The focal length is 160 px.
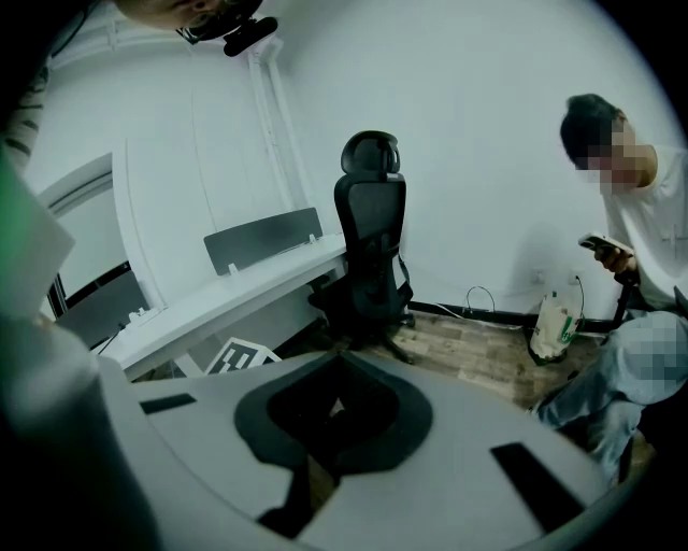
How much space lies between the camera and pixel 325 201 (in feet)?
4.135

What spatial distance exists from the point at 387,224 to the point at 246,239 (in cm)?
80.2

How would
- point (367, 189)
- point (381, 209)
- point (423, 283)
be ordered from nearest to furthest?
point (367, 189), point (381, 209), point (423, 283)

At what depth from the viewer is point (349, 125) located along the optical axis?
91.1 centimetres

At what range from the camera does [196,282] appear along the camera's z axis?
774mm

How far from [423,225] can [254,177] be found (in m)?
1.209

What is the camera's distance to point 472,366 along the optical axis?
0.674 m

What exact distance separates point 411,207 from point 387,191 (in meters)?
0.409

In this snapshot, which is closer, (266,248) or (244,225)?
(244,225)

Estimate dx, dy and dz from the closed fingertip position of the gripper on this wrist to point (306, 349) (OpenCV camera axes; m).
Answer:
(-0.268, 0.557, 1.098)

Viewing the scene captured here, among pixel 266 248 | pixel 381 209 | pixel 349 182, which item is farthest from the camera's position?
pixel 266 248

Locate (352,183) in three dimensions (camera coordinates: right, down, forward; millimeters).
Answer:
(34, -287, 489)

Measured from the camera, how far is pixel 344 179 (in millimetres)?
477

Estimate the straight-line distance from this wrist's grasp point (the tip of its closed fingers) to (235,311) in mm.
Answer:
418

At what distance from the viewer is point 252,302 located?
43.4cm

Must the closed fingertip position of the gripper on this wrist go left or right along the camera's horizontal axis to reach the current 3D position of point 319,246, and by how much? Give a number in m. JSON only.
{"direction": "left", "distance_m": 0.103}

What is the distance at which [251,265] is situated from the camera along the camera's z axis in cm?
91.2

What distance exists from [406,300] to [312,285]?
1.629 ft

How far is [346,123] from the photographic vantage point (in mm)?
912

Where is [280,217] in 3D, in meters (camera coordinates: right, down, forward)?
(-0.409, -0.360, 1.016)

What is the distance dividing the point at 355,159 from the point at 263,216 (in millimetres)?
805

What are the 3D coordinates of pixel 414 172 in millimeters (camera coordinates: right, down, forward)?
(445, -609, 859)

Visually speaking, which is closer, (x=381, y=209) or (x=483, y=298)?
(x=381, y=209)

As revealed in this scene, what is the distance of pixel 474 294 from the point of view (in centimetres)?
90.3

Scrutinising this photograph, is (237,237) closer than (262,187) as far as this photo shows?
Yes

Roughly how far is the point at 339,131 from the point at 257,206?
31.53 inches

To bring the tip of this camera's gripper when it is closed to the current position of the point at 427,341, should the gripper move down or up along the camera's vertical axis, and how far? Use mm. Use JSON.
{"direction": "down", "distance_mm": 409}
